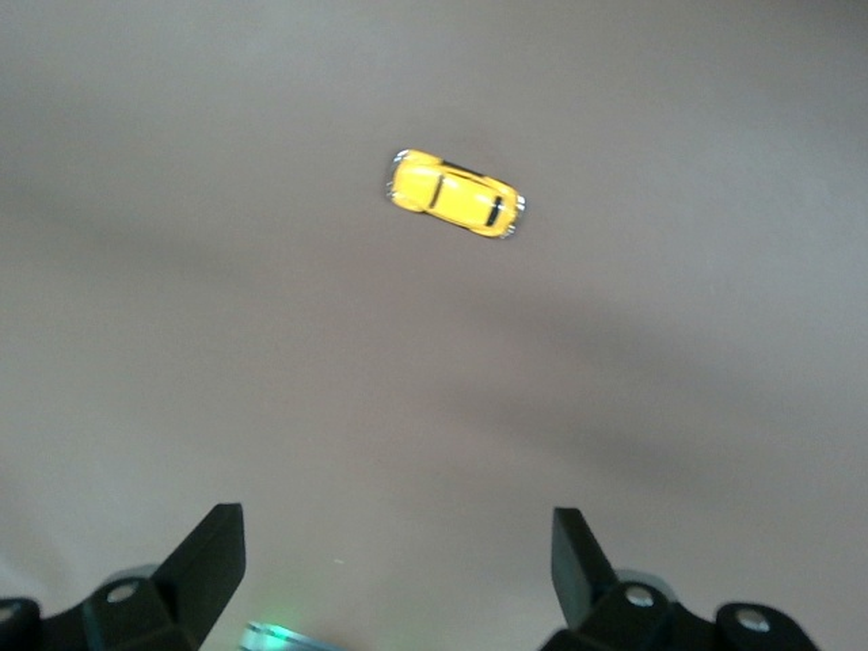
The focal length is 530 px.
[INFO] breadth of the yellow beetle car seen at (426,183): 1.7 in
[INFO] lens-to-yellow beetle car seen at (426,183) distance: 16.5 in
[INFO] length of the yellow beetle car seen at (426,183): 4.5 in
